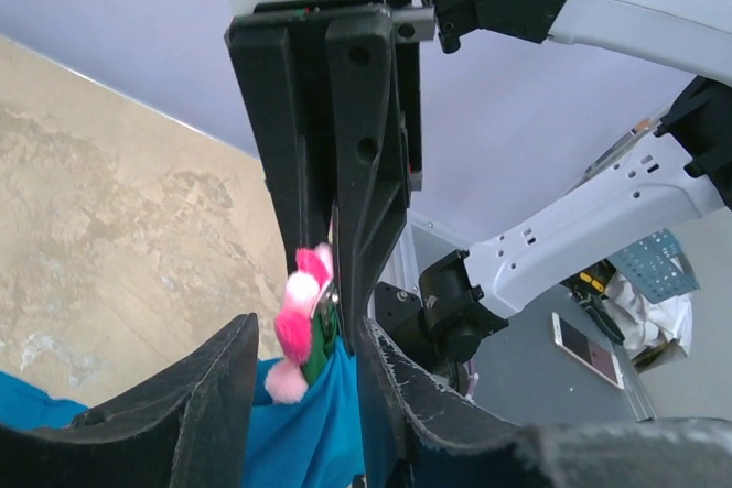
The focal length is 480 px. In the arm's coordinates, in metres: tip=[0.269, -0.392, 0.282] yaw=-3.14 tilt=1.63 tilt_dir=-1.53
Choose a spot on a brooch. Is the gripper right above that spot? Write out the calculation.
Brooch: pixel (298, 318)
Where the gripper would land: (281, 354)
Error right in the image ≈ 0.002 m
Error up in the image ≈ 0.011 m
Image right, in the arm's axes = (cos(yaw), sin(yaw)) = (cos(-3.14), sin(-3.14)) = (-1.000, -0.002)
Image up, in the arm's axes = (-sin(yaw), cos(yaw)) = (0.002, -1.000)
Move = error right × image right + error up × image up = 0.002 × (-1.000, -0.002) + 0.011 × (0.002, -1.000) = (-0.002, -0.011) m
Goal = tip + move = (0.269, -0.392) + (-0.002, -0.011) = (0.267, -0.403) m
Distance to move = √((-0.002)² + (-0.011)²) = 0.011 m
Lined up (within 0.02 m)? 0.011 < 0.02, so yes
